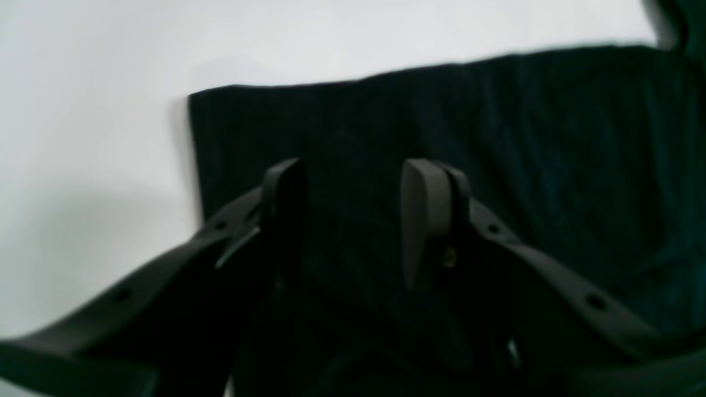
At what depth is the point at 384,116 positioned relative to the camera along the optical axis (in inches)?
9.47

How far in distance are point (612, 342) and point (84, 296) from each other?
29.9 cm

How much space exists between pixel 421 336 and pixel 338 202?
11.2cm

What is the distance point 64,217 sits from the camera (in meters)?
0.227

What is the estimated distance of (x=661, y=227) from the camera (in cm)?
23.2

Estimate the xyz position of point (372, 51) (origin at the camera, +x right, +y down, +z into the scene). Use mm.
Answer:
(12, -127, 253)

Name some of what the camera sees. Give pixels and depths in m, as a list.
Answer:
- dark T-shirt [551,138]: 0.244 m

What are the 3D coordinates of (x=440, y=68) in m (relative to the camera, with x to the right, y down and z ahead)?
(0.067, -0.109, 0.245)

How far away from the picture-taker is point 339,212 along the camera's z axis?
225mm

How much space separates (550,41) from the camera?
0.819 ft

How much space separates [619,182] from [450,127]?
14.4cm

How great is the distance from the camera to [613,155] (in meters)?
0.244

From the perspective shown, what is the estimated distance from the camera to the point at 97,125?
0.242 meters

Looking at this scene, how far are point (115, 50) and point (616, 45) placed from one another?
1.400 ft

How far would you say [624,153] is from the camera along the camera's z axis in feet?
0.805
